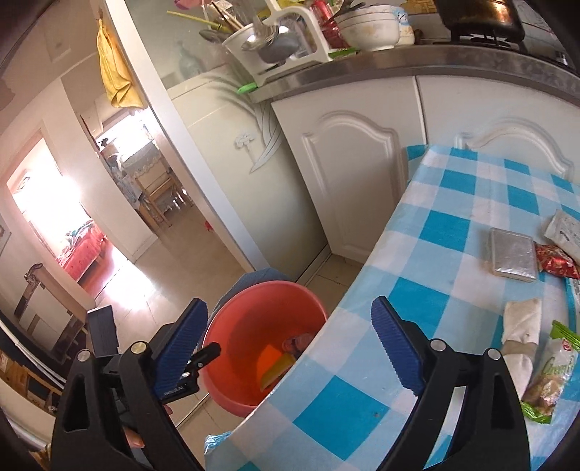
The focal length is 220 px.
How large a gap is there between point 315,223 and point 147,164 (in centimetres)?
196.0

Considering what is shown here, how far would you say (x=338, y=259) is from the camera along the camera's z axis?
1.006 metres

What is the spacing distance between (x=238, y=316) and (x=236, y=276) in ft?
2.824

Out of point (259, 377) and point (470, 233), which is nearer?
point (470, 233)

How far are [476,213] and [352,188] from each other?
41.3 cm

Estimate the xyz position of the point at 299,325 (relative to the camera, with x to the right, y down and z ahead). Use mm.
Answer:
(16, 180, 443)

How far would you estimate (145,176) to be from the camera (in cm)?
191.0

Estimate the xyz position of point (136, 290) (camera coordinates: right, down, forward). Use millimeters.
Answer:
(-1373, 450, 1582)

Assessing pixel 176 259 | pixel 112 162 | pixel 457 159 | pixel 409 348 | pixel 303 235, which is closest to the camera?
pixel 409 348

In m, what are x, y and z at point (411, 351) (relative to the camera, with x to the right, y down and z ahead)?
(0.044, 0.042, 0.067)

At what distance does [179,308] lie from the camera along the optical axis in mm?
1212

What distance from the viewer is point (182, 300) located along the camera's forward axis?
1.252 m

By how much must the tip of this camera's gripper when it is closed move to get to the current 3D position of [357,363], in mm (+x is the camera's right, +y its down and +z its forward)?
(53, 66, 30)

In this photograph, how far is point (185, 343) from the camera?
3.26 inches

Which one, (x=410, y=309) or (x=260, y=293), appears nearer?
(x=410, y=309)

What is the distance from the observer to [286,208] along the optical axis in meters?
0.812

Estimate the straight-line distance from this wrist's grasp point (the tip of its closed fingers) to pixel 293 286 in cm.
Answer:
22.1

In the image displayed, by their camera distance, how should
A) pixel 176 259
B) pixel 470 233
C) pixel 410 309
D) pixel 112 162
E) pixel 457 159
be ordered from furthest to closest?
pixel 112 162 → pixel 176 259 → pixel 457 159 → pixel 470 233 → pixel 410 309

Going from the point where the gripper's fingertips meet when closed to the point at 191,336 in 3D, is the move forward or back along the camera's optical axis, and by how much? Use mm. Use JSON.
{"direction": "back", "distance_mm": 41}

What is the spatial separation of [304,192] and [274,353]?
593 mm

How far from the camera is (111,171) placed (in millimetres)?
1859

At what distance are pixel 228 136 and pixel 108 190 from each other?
78.07 inches

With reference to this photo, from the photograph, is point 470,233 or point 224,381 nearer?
point 470,233

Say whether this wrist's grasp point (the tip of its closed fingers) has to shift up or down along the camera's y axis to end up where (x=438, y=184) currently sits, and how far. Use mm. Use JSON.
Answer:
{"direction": "up", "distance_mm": 117}

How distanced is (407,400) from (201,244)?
5.710 ft

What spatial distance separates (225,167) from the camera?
0.614 m

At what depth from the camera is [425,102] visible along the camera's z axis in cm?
30.0
